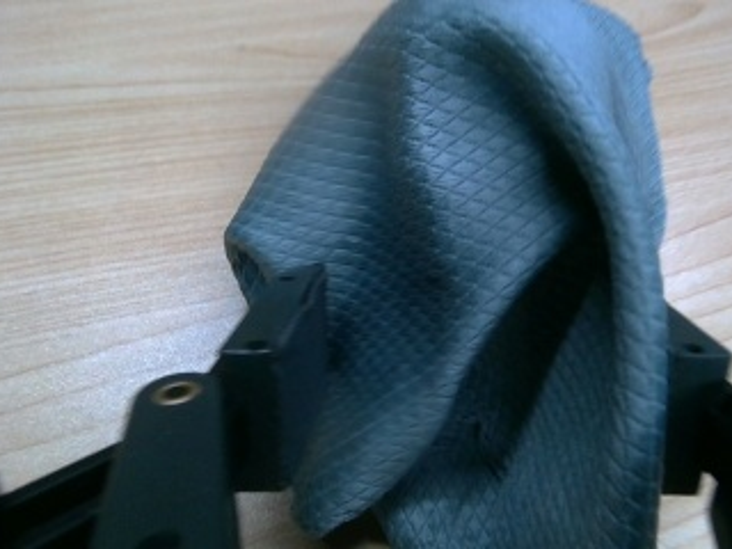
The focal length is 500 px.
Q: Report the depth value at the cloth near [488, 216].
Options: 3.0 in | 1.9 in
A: 3.0 in
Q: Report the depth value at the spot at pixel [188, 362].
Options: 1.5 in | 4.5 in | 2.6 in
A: 4.5 in
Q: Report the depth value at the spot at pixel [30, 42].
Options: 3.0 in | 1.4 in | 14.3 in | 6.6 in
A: 6.6 in
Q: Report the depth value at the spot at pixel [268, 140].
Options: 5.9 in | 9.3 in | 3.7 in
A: 5.9 in
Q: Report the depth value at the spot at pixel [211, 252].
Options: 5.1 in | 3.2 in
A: 5.1 in
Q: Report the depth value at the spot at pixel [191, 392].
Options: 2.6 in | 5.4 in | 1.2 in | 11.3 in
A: 2.6 in
